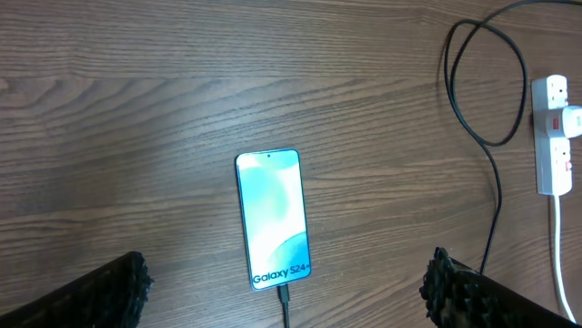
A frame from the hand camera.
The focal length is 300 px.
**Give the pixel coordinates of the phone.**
(272, 219)

